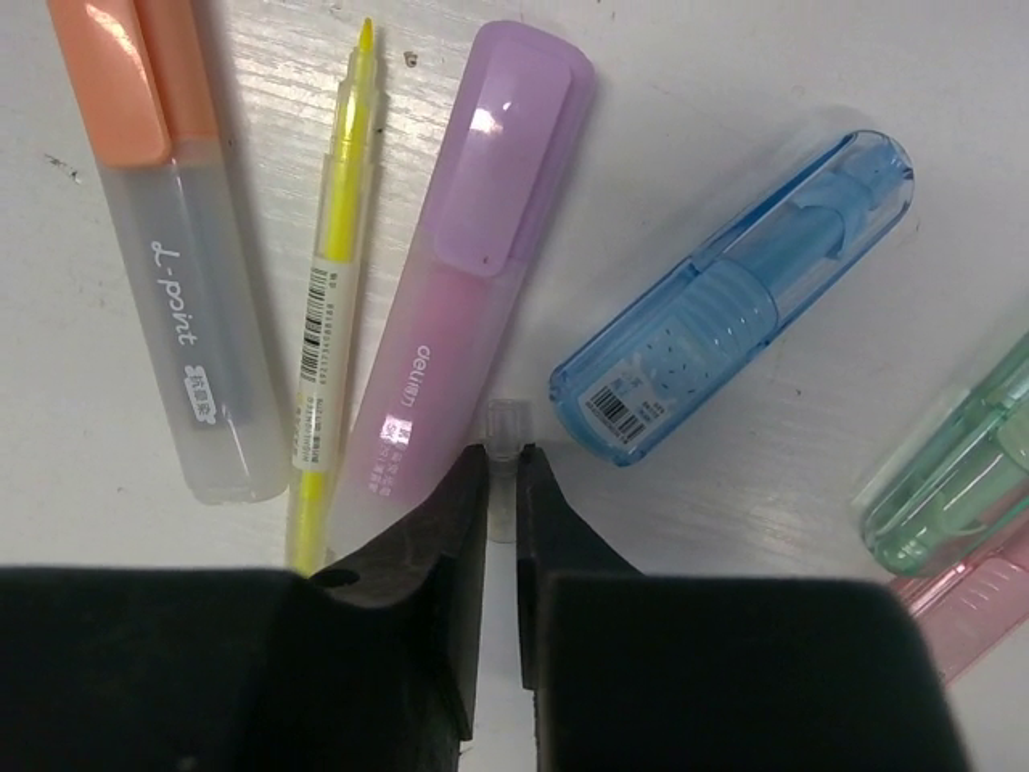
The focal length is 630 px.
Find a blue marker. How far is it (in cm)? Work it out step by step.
Pixel: (724, 304)
Opposite edges: (574, 435), (900, 148)
Span in pixels = sqrt((900 - 574)**2 + (435 - 148)**2) = 434 px
True span ~ 8.4 cm
Distance = focal length * true span / span in pixels = 630 * 8.4 / 434 = 12.2 cm
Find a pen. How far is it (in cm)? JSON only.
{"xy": [348, 161], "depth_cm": 12.5}
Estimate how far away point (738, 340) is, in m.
0.127
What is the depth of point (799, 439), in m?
0.147
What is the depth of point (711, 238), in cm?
13.0
